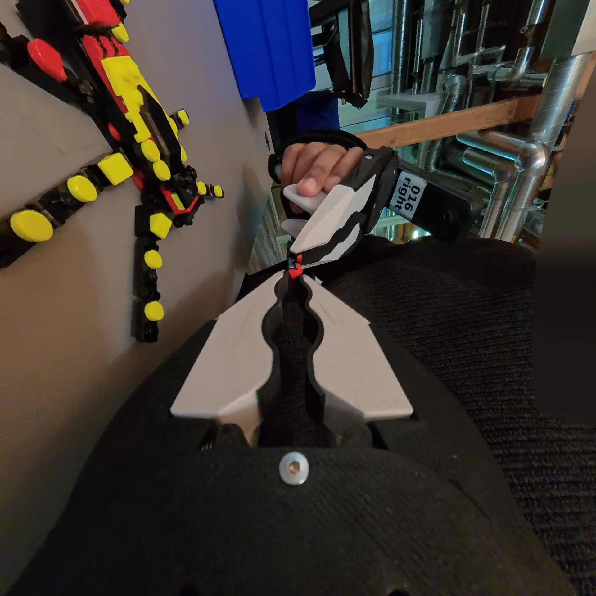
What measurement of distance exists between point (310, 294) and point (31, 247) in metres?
0.091

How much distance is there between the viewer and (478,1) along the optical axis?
2.992 meters

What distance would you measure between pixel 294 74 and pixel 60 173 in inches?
13.45

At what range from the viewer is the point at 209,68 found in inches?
9.40

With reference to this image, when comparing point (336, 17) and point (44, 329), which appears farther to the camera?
point (336, 17)

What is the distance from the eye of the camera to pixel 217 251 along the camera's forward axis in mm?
198

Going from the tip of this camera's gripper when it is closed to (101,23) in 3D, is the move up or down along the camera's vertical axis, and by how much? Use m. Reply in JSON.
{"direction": "up", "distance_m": 0.079}

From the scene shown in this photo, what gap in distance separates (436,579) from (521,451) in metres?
0.170

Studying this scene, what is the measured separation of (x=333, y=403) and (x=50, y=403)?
81 mm

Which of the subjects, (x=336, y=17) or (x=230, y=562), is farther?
(x=336, y=17)

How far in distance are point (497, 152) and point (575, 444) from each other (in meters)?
3.062

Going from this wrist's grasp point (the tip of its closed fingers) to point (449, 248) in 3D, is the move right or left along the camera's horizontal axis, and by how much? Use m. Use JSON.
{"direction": "right", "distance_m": 0.169}

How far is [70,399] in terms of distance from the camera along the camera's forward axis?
0.077 metres

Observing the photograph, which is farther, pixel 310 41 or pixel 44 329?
pixel 310 41

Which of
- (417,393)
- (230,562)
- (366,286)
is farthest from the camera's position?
(366,286)

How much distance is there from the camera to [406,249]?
0.302 m

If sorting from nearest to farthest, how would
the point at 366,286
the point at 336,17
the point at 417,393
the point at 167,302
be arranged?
the point at 417,393
the point at 167,302
the point at 366,286
the point at 336,17

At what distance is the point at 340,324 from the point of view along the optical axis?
0.094m

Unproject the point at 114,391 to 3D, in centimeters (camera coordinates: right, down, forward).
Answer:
(-6.8, 3.5, 9.2)

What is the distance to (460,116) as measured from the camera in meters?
2.355

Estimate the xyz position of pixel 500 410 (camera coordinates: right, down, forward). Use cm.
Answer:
(13.1, 7.3, 16.2)

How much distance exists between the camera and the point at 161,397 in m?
0.068

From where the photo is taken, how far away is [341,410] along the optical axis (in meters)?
0.068

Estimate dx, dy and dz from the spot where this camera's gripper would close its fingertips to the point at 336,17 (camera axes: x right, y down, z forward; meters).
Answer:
(0.190, -1.362, 1.076)

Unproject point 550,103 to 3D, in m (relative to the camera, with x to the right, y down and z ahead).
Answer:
(1.965, -1.516, 1.946)

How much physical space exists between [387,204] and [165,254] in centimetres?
23.1

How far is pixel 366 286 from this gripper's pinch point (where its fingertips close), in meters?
0.116
